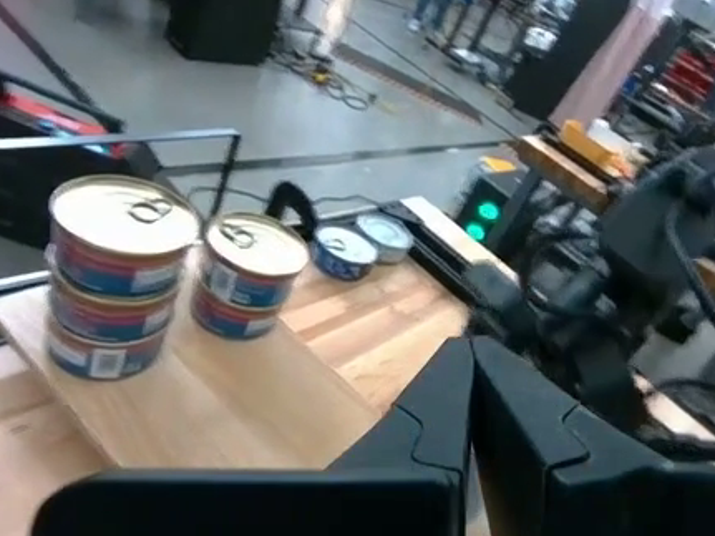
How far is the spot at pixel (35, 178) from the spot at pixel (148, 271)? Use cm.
Close to 142.7 cm.
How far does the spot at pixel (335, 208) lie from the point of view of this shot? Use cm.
261.5 cm from the camera.
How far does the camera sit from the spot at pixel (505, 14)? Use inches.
Around 199.6 in.
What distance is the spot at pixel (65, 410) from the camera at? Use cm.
Somewhere near 40.0 cm.
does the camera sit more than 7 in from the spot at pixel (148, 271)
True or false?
true
